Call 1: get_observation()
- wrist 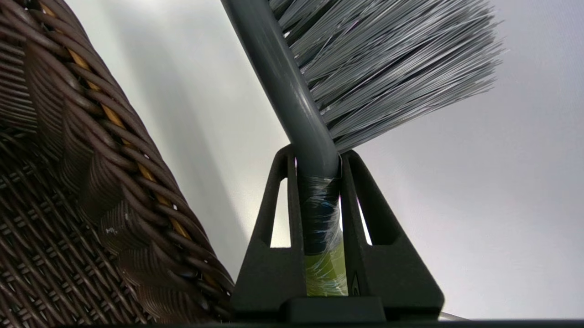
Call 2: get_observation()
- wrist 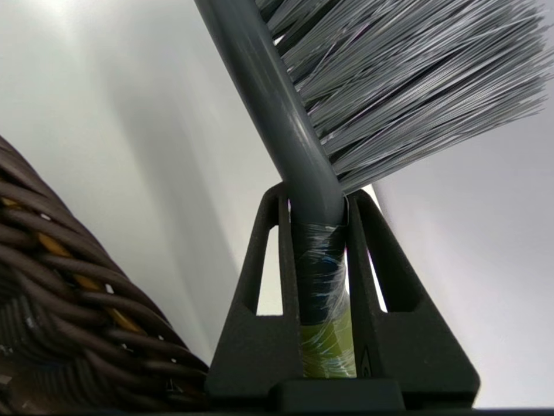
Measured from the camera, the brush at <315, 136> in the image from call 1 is 10 cm away.
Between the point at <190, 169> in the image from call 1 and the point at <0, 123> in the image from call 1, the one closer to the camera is the point at <0, 123> in the image from call 1.
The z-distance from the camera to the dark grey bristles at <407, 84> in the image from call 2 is 11 cm.
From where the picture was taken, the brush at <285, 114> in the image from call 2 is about 10 cm away.
